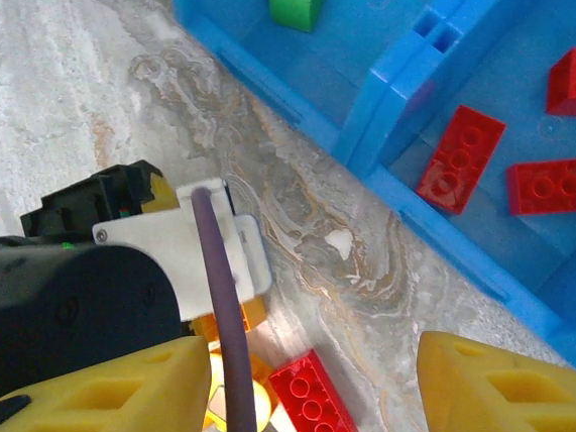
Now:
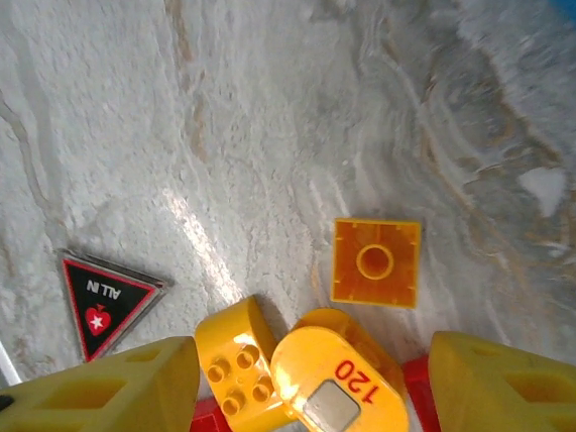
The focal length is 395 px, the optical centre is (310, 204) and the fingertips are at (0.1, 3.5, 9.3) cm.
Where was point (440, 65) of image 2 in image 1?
[268, 176]
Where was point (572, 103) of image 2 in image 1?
[347, 188]
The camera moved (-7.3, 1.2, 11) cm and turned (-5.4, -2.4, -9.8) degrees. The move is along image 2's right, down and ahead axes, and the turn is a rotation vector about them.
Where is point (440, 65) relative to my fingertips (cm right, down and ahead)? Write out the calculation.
Match in image 1: (268, 176)
Lens distortion: small
Corrected for the turn = (268, 176) rotated by (5.4, 2.4, 9.8) degrees = (293, 133)
Disparity in x = 293 - 440 = -147 px
Pixels from centre = 293 - 310 = -17 px
Depth = (focal length * move right - pixels from centre * move ahead) / disparity = (395 * (-7.3) - (-17) * 11) / (-147) = (-2883.5 - (-187)) / (-147) = -2696.5 / (-147) = 18.3 cm
Right of the camera = (x - centre x) * depth / focal length = (440 - 310) * 18.3 / 395 = 6.0 cm
Down from the camera = (y - centre y) * depth / focal length = (65 - 204) * 18.3 / 395 = -6.4 cm
From the fingertips = (right, down, depth) - fingertips = (6.0, -6.4, 18.3) - (0.1, 3.5, 9.3) = (5.9, -9.9, 9.0) cm
Is that point where the fingertips would close? no
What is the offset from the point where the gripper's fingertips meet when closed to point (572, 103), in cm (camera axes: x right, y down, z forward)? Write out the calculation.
Match in image 1: (347, 188)
Lens distortion: small
Corrected for the turn = (347, 188) rotated by (5.4, 2.4, 9.8) degrees = (369, 159)
Disparity in x = 369 - 572 = -203 px
Pixels from centre = 369 - 310 = 59 px
Depth = (focal length * move right - pixels from centre * move ahead) / disparity = (395 * (-7.3) - 59 * 11) / (-203) = (-2883.5 - 649) / (-203) = -3532.5 / (-203) = 17.4 cm
Right of the camera ≈ 11.7 cm
Down from the camera ≈ -4.5 cm
From the fingertips = (right, down, depth) - fingertips = (11.7, -4.5, 17.4) - (0.1, 3.5, 9.3) = (11.6, -8.0, 8.1) cm
Is that point where the fingertips would close? no
